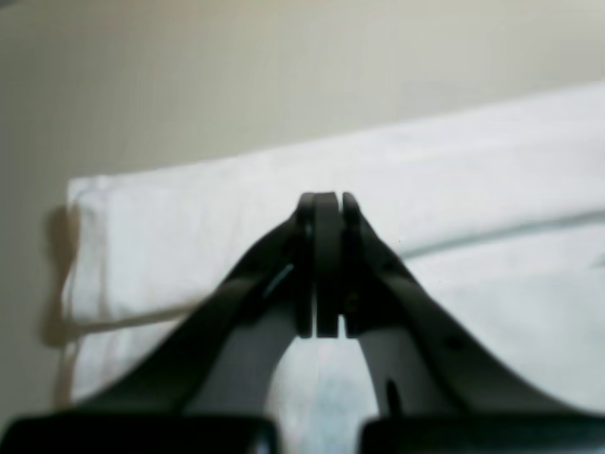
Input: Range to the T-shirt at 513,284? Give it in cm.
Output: 13.9
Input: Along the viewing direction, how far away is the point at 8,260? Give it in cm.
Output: 17.0
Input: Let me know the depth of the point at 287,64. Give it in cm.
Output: 23.4
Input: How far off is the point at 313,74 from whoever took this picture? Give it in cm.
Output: 22.6
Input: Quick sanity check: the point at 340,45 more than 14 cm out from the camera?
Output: Yes.
